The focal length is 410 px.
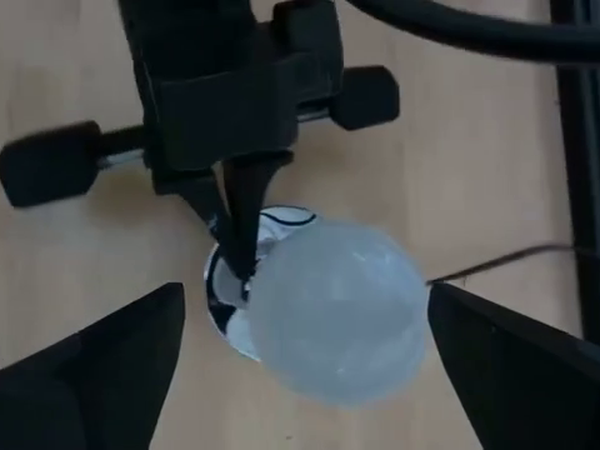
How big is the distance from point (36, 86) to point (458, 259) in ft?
0.99

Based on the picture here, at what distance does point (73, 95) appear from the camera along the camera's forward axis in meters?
0.25

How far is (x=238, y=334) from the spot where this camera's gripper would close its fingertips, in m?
0.16

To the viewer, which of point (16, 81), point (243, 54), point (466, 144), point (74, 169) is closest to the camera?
point (243, 54)

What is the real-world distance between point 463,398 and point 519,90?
0.941 ft

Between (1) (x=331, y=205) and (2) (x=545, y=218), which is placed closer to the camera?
(1) (x=331, y=205)

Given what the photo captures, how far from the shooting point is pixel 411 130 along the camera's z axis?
0.29 meters

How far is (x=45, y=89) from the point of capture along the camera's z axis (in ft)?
0.80

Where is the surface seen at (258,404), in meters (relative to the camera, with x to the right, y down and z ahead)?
(-0.028, 0.117, 0.261)

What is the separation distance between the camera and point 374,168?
287 millimetres

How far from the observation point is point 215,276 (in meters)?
0.26

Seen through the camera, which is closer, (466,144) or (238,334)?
(238,334)

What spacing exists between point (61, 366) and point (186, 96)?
0.10m

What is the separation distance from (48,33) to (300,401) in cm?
28.9

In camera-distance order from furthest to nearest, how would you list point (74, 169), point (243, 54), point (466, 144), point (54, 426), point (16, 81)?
point (466, 144)
point (16, 81)
point (74, 169)
point (243, 54)
point (54, 426)

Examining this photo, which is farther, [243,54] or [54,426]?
[243,54]

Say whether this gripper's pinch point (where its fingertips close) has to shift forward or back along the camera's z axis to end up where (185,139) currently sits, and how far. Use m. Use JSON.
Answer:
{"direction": "forward", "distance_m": 0.032}

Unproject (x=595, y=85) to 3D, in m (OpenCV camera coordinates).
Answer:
(0.212, -0.101, 0.310)

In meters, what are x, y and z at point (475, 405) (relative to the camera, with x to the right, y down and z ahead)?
(0.037, 0.039, 0.090)

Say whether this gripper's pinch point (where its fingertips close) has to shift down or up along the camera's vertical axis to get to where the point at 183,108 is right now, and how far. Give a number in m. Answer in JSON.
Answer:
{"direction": "up", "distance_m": 0.059}

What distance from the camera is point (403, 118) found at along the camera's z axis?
0.29 metres

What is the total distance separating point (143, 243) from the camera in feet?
0.82

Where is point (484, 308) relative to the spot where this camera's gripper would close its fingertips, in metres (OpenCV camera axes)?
(0.038, -0.001, -0.018)

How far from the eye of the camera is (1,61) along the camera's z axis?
0.24 meters

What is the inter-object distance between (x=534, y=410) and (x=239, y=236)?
0.17 m

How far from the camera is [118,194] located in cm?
24.9

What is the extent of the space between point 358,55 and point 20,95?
0.735 feet
